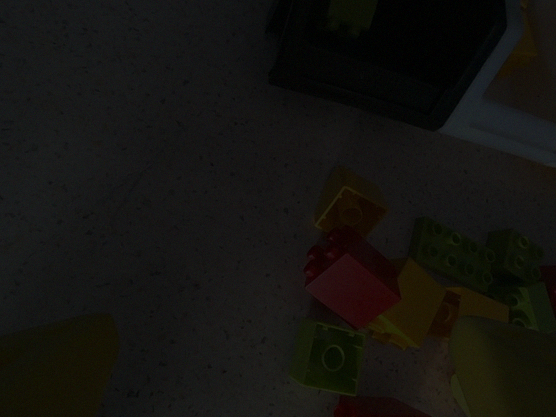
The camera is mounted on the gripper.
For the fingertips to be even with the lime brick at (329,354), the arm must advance 5.6 centimeters.
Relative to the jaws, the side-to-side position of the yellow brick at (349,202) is 3.8 centimeters right.
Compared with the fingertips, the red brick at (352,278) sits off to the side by 3.4 centimeters right.
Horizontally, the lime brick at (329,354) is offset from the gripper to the right.
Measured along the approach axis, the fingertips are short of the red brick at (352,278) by 6.7 centimeters.
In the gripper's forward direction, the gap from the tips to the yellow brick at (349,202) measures 10.7 centimeters.
